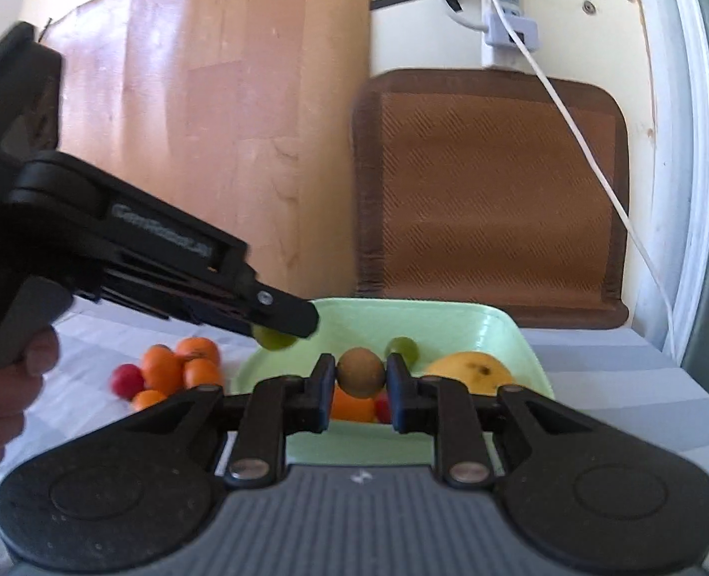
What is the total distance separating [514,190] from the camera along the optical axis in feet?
1.359

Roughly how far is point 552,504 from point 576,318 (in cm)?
41.6

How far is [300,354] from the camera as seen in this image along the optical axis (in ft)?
0.894

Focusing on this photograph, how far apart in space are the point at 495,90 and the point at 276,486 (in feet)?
1.486

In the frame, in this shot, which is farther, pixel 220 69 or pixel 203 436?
pixel 220 69

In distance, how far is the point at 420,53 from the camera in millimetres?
395

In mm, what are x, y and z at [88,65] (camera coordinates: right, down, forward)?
(-492, -400, 455)

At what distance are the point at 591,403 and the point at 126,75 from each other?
29.07 inches

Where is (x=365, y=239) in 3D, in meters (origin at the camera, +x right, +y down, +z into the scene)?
(0.015, -0.062, 0.471)

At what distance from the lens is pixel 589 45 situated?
34.7 cm

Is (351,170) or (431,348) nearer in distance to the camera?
(431,348)

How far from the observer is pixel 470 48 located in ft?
1.246

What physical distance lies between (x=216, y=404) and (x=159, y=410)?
0.046 ft

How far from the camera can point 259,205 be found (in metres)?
0.467

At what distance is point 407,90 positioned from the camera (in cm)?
39.1

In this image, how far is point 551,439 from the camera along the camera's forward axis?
0.205 ft

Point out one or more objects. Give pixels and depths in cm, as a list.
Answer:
- power strip (509, 7): 32.5 cm
- brown fruit (361, 372): 12.7 cm

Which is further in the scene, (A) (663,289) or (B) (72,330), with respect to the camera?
(B) (72,330)
